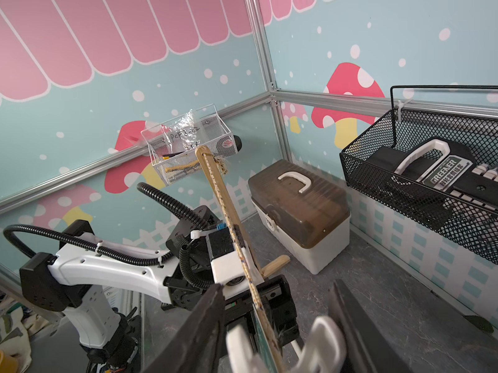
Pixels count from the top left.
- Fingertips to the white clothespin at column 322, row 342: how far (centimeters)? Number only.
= 2.6
